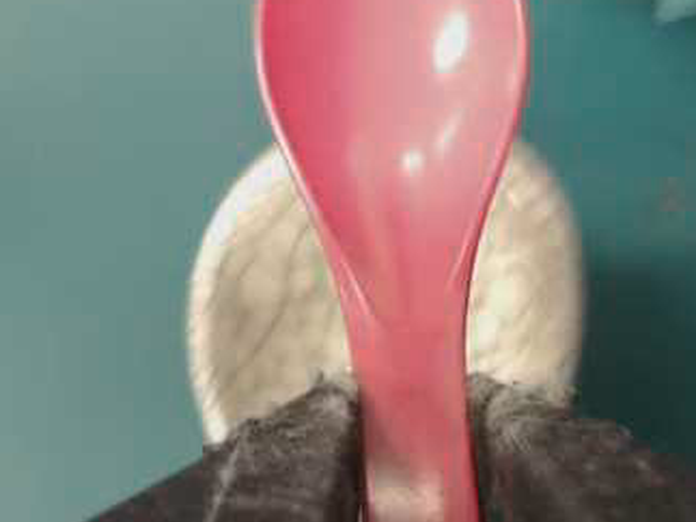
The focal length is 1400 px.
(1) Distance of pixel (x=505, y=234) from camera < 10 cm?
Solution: no
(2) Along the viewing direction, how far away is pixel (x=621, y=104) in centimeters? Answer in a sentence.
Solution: It's about 27.2 cm away.
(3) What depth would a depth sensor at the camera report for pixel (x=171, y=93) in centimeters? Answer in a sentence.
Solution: It's about 29.2 cm away.
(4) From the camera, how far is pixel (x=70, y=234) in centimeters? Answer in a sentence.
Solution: The camera is 27.3 cm from pixel (x=70, y=234).
